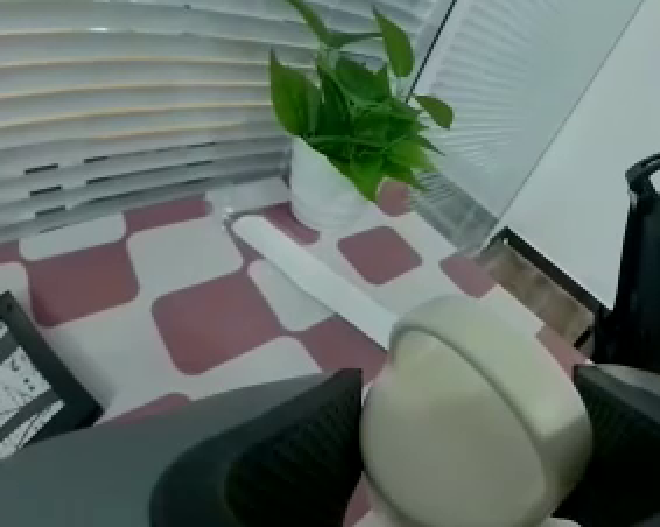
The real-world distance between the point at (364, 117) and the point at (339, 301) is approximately 167 millimetres.
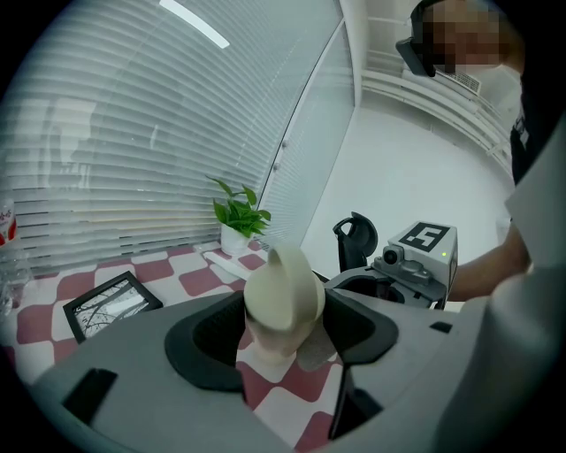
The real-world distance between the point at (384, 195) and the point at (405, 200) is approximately 269 millimetres.
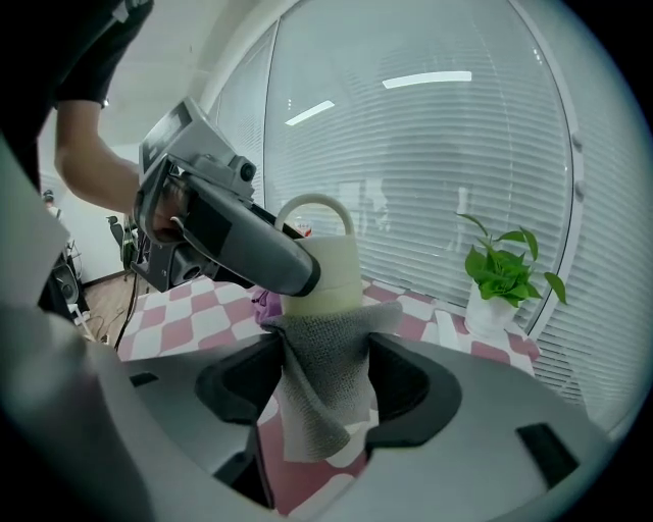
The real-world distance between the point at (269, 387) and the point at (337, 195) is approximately 516 millimetres.
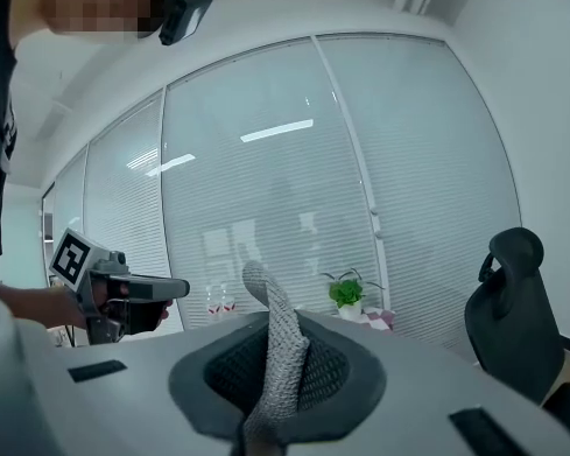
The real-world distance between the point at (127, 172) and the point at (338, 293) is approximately 1519 millimetres.
